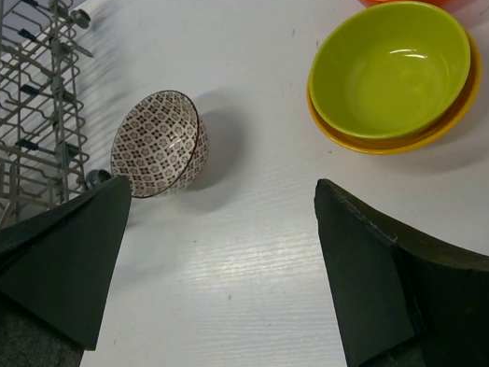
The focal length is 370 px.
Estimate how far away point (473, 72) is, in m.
0.250
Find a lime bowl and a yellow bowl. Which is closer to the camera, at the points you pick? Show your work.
Lime bowl: at (390, 70), depth ≈ 31.4 cm
Yellow bowl: at (407, 143), depth ≈ 25.7 cm
Compare the depths: 25.7 < 31.4
Answer: yellow bowl
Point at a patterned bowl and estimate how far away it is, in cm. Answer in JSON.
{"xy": [160, 142], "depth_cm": 41.2}
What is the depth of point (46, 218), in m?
0.099
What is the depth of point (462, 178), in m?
0.277
